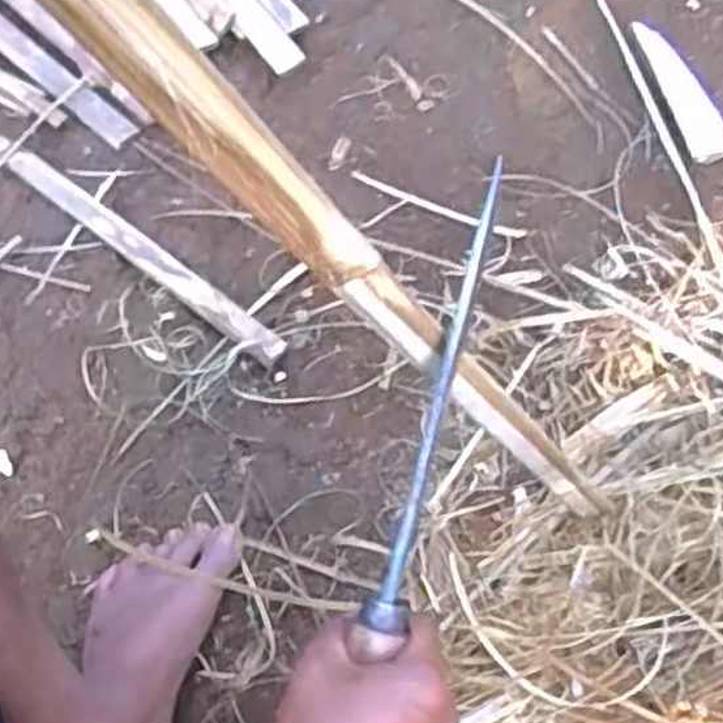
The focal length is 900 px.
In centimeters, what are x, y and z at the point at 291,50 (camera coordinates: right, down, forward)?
(-7.0, -30.2, 90.8)

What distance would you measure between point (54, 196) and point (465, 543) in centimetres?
48.4

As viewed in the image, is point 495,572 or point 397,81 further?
point 397,81

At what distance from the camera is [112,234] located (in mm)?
795

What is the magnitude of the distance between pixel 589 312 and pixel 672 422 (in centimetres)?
11.5

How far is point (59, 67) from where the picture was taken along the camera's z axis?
2.962 ft

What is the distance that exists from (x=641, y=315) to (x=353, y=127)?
330 millimetres

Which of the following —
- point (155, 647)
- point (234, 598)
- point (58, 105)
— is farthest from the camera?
point (58, 105)

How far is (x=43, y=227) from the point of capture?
815 mm

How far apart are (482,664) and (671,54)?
606 millimetres

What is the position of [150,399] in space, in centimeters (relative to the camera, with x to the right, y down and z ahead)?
(-17.2, 3.2, 72.3)

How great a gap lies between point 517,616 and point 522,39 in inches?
21.93

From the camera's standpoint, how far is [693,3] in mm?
930

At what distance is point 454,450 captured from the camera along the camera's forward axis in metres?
0.710

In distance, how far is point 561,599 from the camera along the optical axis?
64.9 cm

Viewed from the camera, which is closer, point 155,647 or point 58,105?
point 155,647

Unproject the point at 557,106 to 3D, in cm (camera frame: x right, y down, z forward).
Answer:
(18.2, -23.7, 88.0)

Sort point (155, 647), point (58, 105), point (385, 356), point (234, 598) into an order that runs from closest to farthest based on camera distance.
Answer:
1. point (155, 647)
2. point (234, 598)
3. point (385, 356)
4. point (58, 105)

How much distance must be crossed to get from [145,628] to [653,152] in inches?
23.80

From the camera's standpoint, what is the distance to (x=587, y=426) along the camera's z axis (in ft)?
2.338

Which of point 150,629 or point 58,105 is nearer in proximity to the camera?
point 150,629

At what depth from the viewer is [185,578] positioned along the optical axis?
2.065 feet

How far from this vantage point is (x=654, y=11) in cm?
92.2
